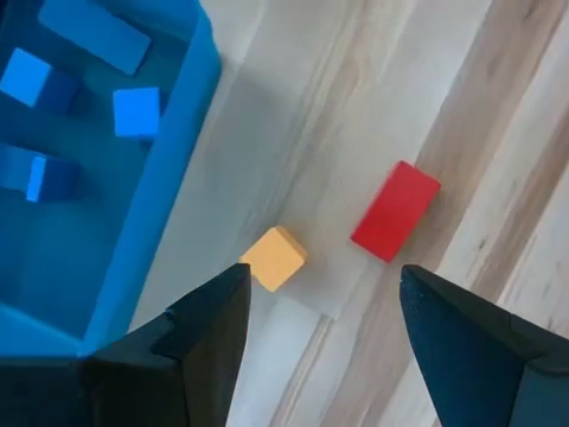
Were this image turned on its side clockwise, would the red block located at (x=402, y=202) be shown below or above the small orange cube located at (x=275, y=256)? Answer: below
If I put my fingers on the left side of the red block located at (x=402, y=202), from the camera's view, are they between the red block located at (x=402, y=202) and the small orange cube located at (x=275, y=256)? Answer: yes
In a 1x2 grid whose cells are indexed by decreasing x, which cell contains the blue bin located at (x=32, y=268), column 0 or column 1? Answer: column 1
